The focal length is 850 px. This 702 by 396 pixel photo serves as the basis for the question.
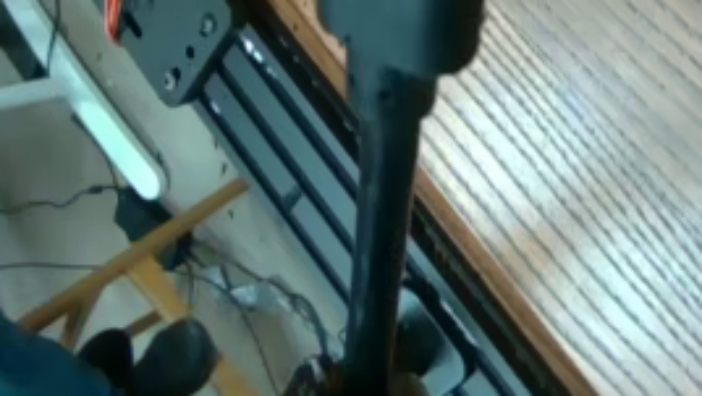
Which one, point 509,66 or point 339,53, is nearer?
point 509,66

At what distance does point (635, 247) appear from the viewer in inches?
12.04

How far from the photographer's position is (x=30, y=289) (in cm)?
252.2

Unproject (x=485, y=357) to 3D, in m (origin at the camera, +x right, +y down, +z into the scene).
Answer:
(0.054, 0.062, 0.344)

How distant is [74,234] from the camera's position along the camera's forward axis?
229.0 cm

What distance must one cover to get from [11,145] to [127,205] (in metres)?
0.507

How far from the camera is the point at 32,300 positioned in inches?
99.37

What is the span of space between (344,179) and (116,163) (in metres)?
1.789

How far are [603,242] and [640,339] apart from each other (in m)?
0.038

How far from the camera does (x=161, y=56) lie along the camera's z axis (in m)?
0.395

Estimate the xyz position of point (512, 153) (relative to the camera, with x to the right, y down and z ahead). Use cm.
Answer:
(6.2, -1.8, 32.5)

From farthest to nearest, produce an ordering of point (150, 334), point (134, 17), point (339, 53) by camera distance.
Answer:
point (150, 334), point (134, 17), point (339, 53)

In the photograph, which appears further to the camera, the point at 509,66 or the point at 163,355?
the point at 163,355

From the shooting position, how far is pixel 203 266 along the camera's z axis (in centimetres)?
197.4

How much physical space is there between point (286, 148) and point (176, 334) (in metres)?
1.246

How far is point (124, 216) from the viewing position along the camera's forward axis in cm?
213.0

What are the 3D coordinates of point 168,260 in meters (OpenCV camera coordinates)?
(-0.421, 0.141, 2.016)

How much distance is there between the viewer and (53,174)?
228.3 cm

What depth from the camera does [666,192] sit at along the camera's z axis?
0.291 metres

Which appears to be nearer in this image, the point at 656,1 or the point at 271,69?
the point at 656,1

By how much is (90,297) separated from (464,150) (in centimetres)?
138.1

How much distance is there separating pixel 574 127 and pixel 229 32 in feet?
0.511

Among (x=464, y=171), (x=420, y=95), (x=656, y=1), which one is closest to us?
(x=420, y=95)
